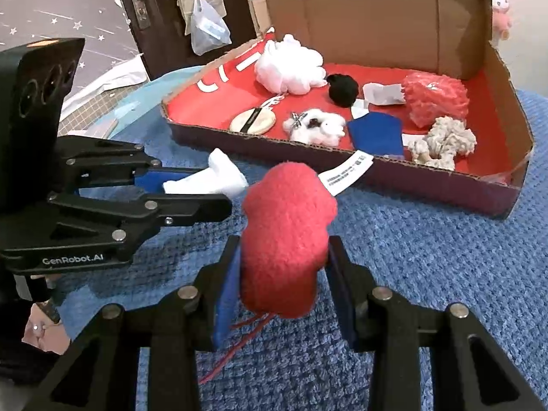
### If the camera pans right, does the large cardboard box located at (377, 30) leave the frame earlier or later than whatever is at the centre right now?
Later

### Suppose the arm on whichever side of the frame is closer handles the large cardboard box located at (377, 30). Is that the right-side arm?
Yes

